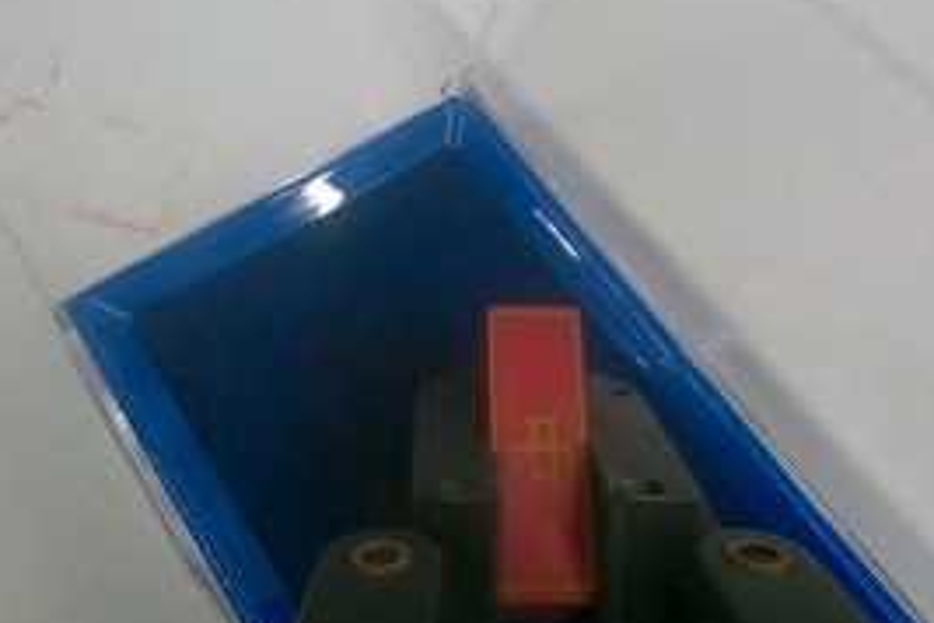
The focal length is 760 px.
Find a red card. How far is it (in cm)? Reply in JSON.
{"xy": [540, 449], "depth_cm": 8.8}
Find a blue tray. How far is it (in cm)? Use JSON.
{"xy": [222, 344], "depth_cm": 12.6}
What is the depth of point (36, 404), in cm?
13.8
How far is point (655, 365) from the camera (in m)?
0.125
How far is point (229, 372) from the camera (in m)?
0.124
